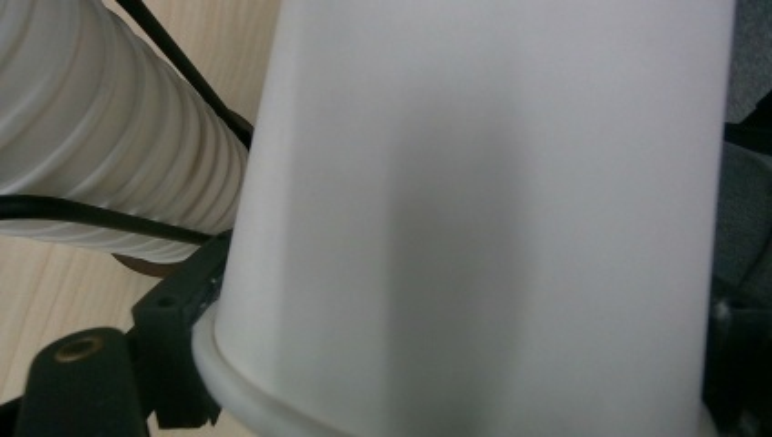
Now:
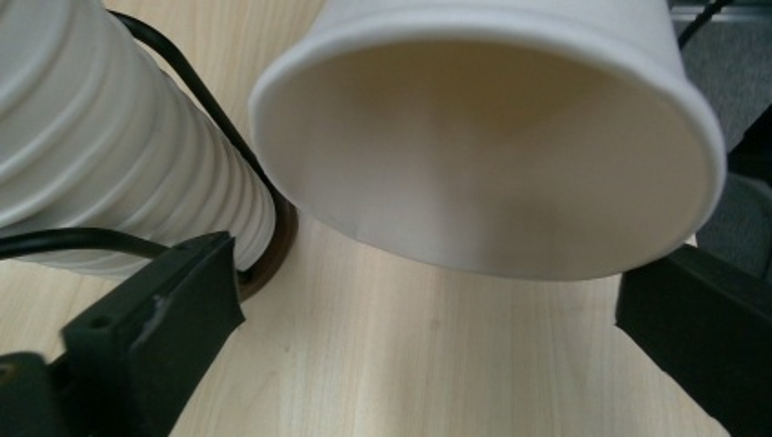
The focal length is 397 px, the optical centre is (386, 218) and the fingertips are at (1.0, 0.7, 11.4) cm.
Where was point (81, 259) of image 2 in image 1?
[30, 227]
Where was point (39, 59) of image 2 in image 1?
out of view
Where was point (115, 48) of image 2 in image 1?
out of view
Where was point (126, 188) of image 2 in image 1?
[70, 152]
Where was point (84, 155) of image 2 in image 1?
[11, 114]
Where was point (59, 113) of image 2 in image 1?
out of view
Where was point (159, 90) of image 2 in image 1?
[108, 38]
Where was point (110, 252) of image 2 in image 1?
[58, 221]
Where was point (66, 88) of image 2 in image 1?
out of view
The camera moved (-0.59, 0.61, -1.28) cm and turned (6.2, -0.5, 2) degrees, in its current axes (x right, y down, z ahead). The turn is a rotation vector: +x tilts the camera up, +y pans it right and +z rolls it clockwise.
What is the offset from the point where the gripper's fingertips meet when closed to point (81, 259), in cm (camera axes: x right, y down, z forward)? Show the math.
Match in image 1: (30, 227)
Lens distortion: small
Corrected for the turn = (30, 227) rotated by (-6.2, 0.5, -2) degrees = (34, 282)
Parallax in x = 34 - 81 = -47 px
Pixels from centre = 34 - 386 = -352 px
Depth = (focal length * move right - pixels from centre * move ahead) / parallax = (397 * (-0.59) - (-352) * (-1.28)) / (-47) = (-234.23 - 450.56) / (-47) = -684.79 / (-47) = 14.6 cm
Right of the camera: about -11.4 cm
Down from the camera: about 1.5 cm
Offset = (right, down, depth) - fingertips = (-11.4, 1.5, 14.6) - (1.0, 0.7, 11.4) = (-12.4, 0.8, 3.2) cm
Would the fingertips close on that exact spot? no
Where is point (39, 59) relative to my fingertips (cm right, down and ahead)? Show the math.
Match in image 1: out of view, so can't triangulate
Depth: about 9.6 cm
Right of the camera: about -8.5 cm
Down from the camera: about -3.9 cm
Offset = (right, down, depth) - fingertips = (-8.5, -3.9, 9.6) - (1.0, 0.7, 11.4) = (-9.5, -4.6, -1.8) cm
Would the fingertips close on that exact spot? no
